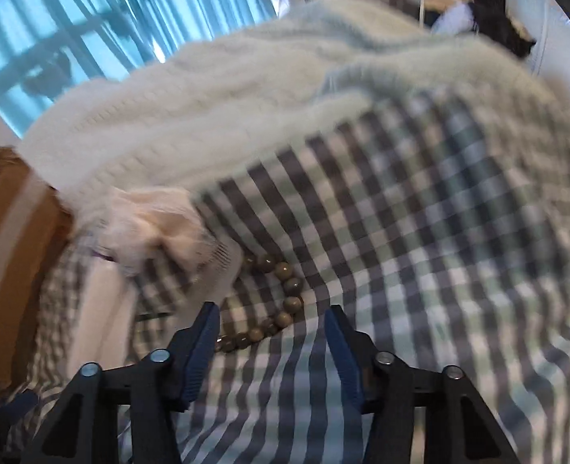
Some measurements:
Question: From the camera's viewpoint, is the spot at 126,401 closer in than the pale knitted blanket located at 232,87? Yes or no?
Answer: Yes

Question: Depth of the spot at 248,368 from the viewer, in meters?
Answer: 0.145

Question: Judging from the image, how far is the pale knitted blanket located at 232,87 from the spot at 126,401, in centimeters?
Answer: 34.0

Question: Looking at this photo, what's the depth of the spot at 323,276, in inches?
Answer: 5.8

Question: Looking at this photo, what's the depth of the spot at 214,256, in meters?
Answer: 0.151

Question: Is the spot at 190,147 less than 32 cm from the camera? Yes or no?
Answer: Yes

